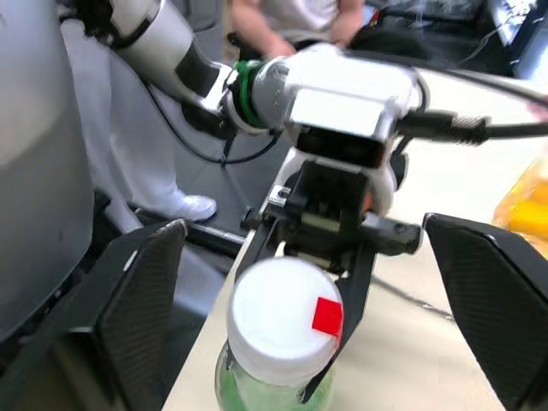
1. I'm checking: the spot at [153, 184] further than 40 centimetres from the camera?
yes
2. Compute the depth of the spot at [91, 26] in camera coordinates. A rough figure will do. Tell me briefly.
Approximately 28 centimetres.
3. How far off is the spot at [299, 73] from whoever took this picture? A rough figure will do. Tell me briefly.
13 centimetres from the camera.
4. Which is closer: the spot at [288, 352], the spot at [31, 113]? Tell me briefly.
Pretty sure it's the spot at [288, 352].
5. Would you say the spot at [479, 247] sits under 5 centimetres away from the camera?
no
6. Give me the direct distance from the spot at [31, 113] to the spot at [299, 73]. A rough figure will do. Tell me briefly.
Around 23 centimetres, point to point.
